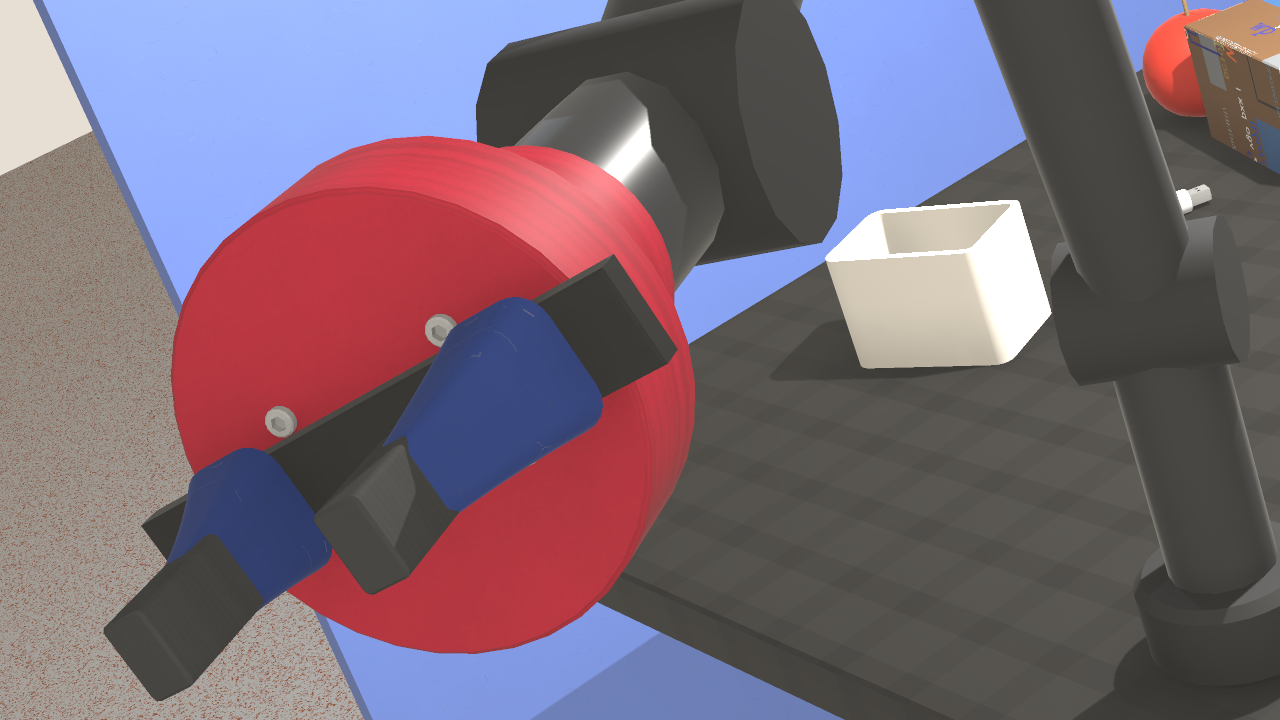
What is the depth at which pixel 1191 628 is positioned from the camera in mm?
819

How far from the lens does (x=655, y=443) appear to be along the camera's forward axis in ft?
1.09

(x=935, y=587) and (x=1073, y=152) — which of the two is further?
(x=935, y=587)

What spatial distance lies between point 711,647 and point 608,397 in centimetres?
71.0

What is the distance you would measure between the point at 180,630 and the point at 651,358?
7.6cm

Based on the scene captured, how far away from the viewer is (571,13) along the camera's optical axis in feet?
5.06

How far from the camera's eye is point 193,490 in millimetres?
344

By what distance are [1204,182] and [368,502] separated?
104.1 centimetres

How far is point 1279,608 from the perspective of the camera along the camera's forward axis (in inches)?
31.90

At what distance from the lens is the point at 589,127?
40.7 cm

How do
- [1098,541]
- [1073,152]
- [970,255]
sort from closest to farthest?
[1073,152]
[1098,541]
[970,255]

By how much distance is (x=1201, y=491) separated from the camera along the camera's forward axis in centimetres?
80.6

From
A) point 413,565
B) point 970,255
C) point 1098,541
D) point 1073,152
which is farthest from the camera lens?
point 970,255

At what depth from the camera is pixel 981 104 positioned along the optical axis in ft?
5.76

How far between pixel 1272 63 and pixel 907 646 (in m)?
0.44

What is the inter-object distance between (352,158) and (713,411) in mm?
867

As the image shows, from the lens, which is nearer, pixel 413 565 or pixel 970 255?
pixel 413 565

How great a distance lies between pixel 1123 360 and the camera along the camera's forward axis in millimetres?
785

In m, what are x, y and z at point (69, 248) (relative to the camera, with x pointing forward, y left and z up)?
(4.515, 1.156, 0.226)

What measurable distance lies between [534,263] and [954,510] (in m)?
0.72

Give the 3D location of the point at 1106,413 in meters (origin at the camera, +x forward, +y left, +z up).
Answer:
(1.053, -0.220, -0.025)

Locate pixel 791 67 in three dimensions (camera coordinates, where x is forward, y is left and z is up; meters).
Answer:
(0.450, -0.031, 0.059)
